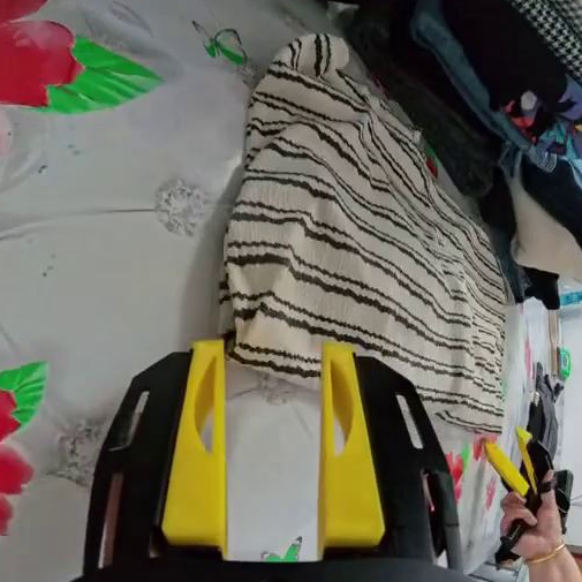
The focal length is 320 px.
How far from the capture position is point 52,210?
11.6 centimetres

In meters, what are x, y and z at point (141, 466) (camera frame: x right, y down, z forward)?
(-0.037, 0.041, 0.066)

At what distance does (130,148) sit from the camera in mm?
145

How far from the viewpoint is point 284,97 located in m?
0.212

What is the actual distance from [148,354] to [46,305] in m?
0.049

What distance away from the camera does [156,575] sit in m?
0.039

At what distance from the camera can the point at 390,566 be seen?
4.3cm

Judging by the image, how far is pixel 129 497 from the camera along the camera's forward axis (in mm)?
58

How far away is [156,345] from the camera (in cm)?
13.9

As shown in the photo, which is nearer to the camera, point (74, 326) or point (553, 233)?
point (74, 326)

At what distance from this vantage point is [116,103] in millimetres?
142

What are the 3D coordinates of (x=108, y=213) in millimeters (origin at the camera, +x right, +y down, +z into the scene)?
(-82, -37, 134)

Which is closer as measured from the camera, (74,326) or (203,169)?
(74,326)

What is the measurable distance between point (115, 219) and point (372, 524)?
15.1 centimetres

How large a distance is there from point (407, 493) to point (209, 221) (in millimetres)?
152

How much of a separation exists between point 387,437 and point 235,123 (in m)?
0.195

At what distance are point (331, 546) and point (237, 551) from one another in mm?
134

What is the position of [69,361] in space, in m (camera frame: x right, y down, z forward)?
(-0.090, 0.026, 0.112)

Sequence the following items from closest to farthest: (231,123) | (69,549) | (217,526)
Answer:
(217,526) < (69,549) < (231,123)

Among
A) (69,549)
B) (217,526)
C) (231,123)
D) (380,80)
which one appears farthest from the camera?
(380,80)

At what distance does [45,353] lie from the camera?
10.6cm

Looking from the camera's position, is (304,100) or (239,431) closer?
(239,431)

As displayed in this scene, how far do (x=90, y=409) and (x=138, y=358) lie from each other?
0.031m
